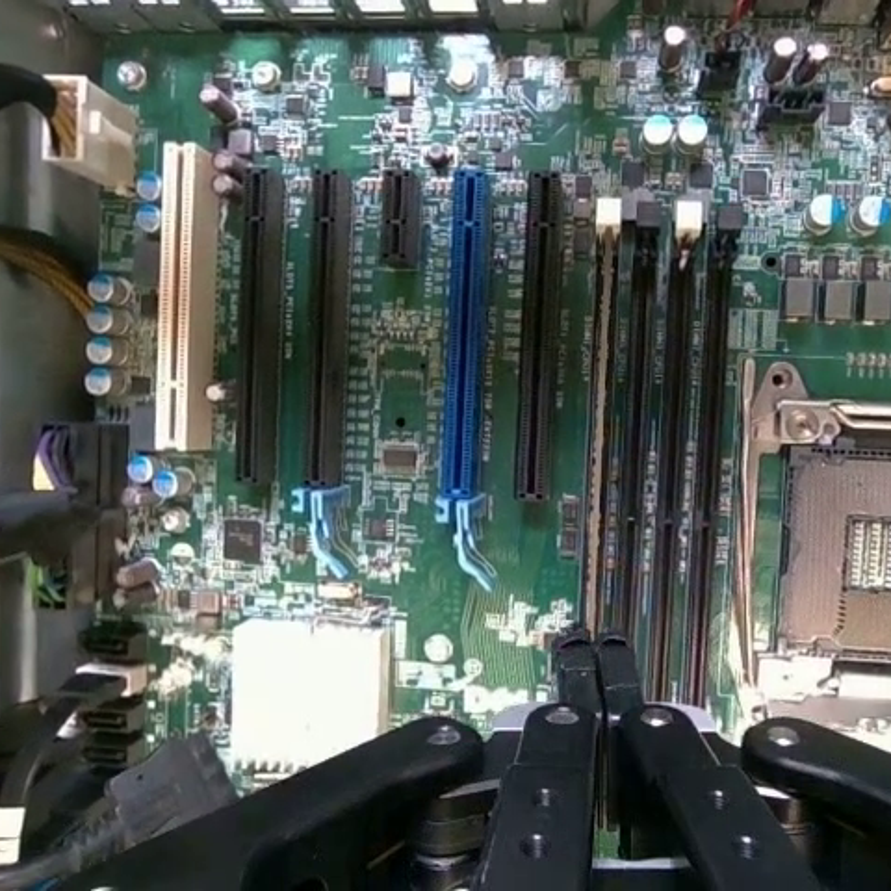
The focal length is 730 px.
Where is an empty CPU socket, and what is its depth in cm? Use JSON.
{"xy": [871, 541], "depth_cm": 20.0}
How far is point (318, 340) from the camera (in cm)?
20.5
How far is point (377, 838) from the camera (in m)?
0.091
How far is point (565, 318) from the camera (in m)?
0.206
